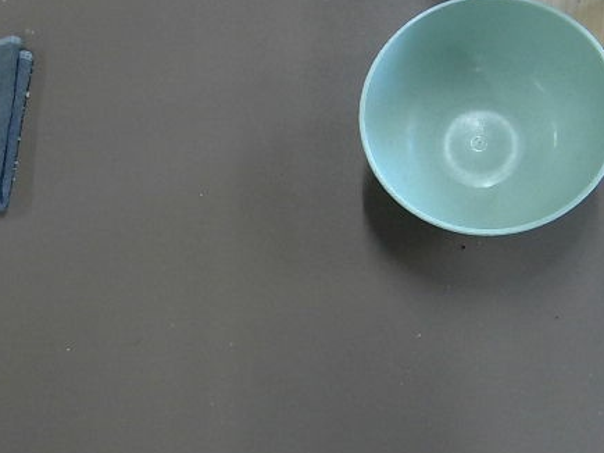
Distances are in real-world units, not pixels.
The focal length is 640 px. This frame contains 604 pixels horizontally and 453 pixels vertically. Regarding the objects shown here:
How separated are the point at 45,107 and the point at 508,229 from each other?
0.33 metres

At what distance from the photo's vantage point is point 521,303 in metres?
0.36

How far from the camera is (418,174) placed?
0.37 metres

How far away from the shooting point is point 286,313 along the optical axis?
39.2 cm

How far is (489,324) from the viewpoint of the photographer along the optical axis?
0.37 m

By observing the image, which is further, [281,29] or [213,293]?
[281,29]

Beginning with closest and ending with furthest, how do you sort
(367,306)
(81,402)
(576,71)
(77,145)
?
1. (576,71)
2. (367,306)
3. (81,402)
4. (77,145)

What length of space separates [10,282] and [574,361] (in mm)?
358

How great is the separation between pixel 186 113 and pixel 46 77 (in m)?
0.11

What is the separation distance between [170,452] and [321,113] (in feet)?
0.75

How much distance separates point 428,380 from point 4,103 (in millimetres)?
339

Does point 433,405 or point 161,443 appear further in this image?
point 161,443

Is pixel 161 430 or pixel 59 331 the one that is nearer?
pixel 161 430

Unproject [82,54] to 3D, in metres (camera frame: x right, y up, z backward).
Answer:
(-0.155, 0.121, -0.460)

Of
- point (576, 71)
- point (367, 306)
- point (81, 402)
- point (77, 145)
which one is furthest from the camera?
point (77, 145)

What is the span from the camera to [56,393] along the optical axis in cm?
41.2

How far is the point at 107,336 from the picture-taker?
413 mm

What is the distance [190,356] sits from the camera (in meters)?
0.40

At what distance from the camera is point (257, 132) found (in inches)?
16.55

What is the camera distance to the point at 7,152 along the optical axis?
450 mm

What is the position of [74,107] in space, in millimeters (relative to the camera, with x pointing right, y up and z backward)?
(-158, 83, -452)

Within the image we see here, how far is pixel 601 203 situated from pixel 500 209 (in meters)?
0.06

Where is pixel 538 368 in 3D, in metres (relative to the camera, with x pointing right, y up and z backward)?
(0.133, -0.080, -0.356)
